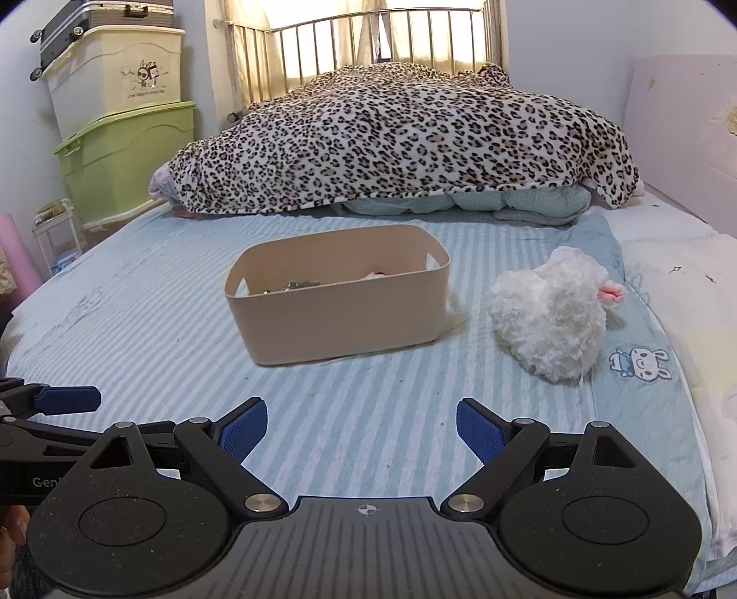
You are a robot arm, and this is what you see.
Prompt: Range to the beige plastic bin located at x=341, y=318?
A) 134 centimeters B) 75 centimeters C) 24 centimeters D) 42 centimeters
Response: D

Prompt: Range to the leopard-print blanket located at x=406, y=138?
A) 18 centimeters B) 9 centimeters C) 77 centimeters D) 38 centimeters
Response: C

Prompt: Range to the spot at pixel x=315, y=260?
A) 40 centimeters B) 84 centimeters C) 58 centimeters
Response: C

Prompt: Range to the white fluffy plush toy located at x=551, y=318?
A) 57 centimeters B) 37 centimeters
Response: B

Prompt: Range to the spot at pixel x=93, y=199?
A) 24 centimeters B) 66 centimeters C) 40 centimeters D) 110 centimeters
Response: D

Prompt: Range to the spot at pixel x=645, y=434?
A) 18 centimeters B) 47 centimeters C) 11 centimeters D) 29 centimeters
Response: D

Prompt: What distance is the spot at pixel x=510, y=479 from the camera at?
A) 6 centimeters B) 15 centimeters C) 23 centimeters D) 10 centimeters
Response: A

Prompt: What's the z-distance of the spot at pixel x=86, y=467 from the camera?
A) 6 centimeters B) 3 centimeters
Response: A

